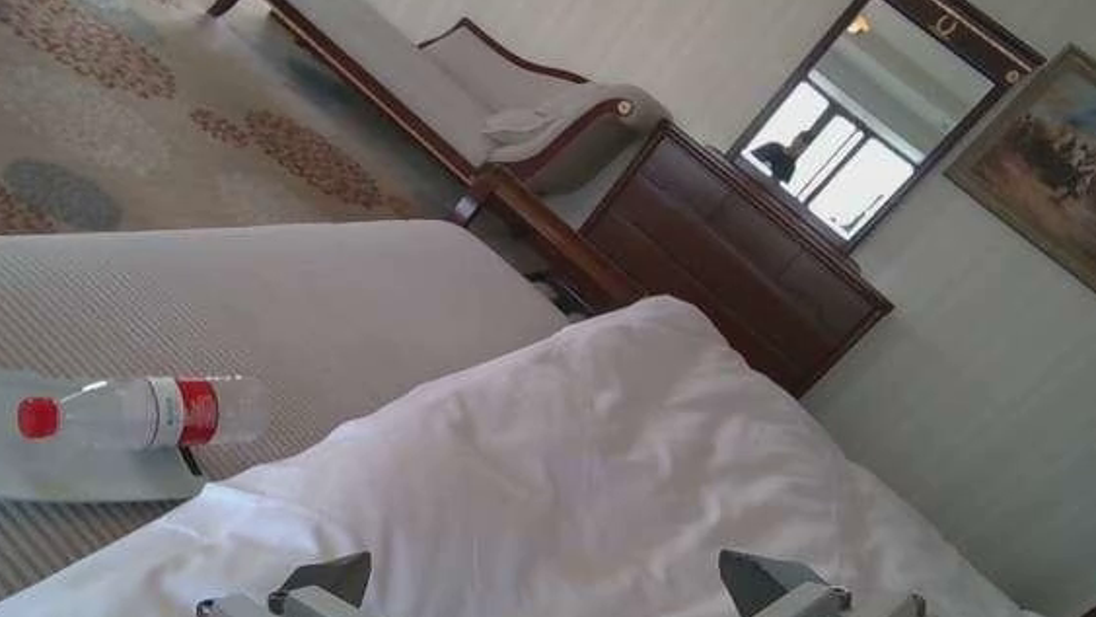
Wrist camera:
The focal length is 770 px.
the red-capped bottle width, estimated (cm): 5.9
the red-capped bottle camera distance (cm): 63.1
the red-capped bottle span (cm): 21.2
